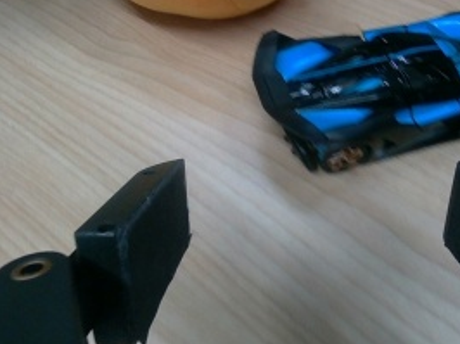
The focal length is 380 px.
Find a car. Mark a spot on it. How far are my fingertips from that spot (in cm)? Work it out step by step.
Where the fingertips would meet: pixel (309, 189), depth ≈ 11.2 cm
Car: pixel (383, 92), depth ≈ 16.8 cm
Ahead = object depth − fingertip depth = 16.8 − 11.2 = 5.6 cm
Right of the fingertips ≈ 3.8 cm
Down from the fingertips ≈ -4.0 cm
Distance = √(ahead² + right² + down²) = √(5.6² + 3.8² + (-4.0)²) = 7.9 cm
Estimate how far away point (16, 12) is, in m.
0.236
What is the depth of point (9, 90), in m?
0.201
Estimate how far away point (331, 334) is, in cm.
14.1
